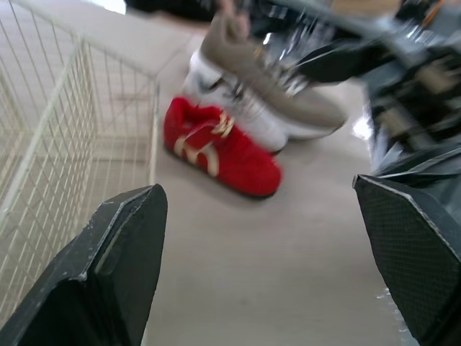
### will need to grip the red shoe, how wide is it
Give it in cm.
~7 centimeters

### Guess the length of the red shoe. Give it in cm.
~16 centimeters

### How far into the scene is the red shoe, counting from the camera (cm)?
~34 centimeters

